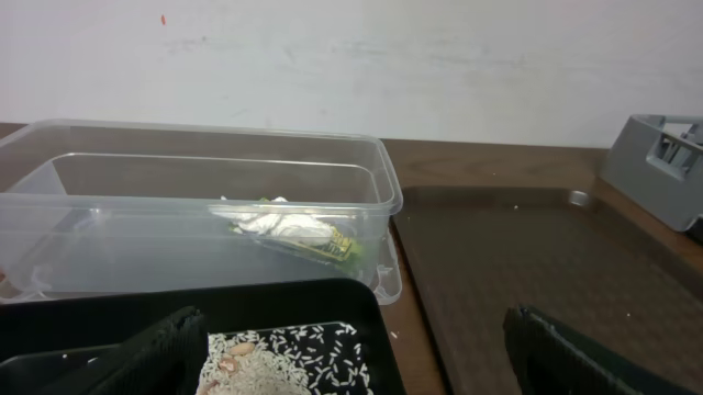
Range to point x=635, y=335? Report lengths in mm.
298 mm, roughly.
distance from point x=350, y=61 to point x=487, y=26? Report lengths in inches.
About 8.3 in, straight-line.
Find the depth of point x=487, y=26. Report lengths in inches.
Maybe 21.0 in.
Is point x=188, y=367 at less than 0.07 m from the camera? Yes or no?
No.
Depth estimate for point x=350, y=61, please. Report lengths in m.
About 0.541 m from the camera.
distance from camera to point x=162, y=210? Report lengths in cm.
The depth is 24.0 cm.
